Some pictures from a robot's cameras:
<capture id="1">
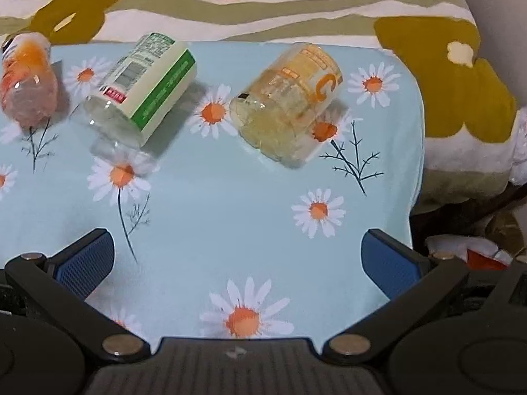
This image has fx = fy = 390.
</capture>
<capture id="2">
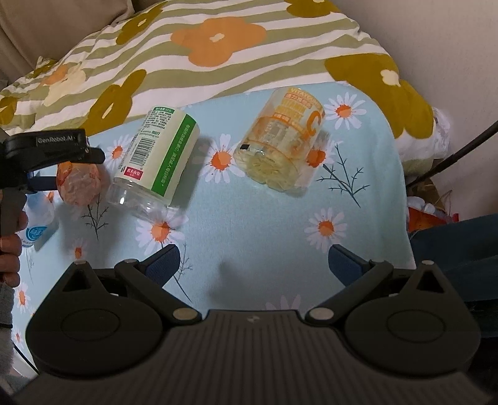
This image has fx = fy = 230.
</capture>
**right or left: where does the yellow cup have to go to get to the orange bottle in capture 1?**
left

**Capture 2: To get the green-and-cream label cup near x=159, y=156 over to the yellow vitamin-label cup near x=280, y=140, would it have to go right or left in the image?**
right

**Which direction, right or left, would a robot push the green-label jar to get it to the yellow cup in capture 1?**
right

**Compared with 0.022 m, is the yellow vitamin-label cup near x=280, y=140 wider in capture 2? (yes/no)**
yes

